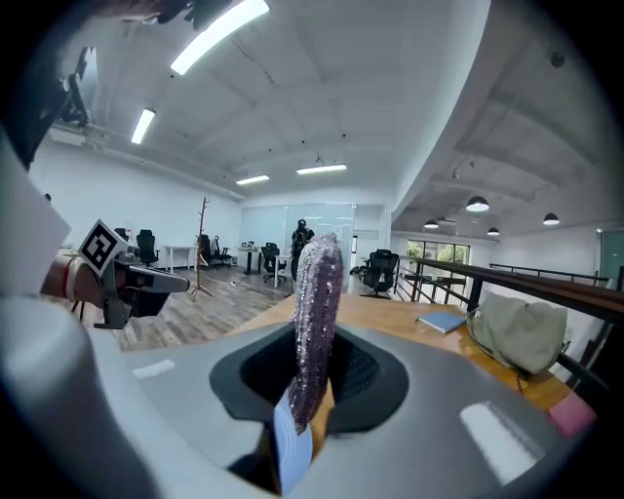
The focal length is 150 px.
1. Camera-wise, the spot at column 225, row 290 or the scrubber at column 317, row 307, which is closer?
the scrubber at column 317, row 307
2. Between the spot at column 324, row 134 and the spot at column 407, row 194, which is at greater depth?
the spot at column 324, row 134
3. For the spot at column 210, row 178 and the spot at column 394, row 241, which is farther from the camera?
the spot at column 394, row 241
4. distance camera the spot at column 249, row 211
17.6 feet
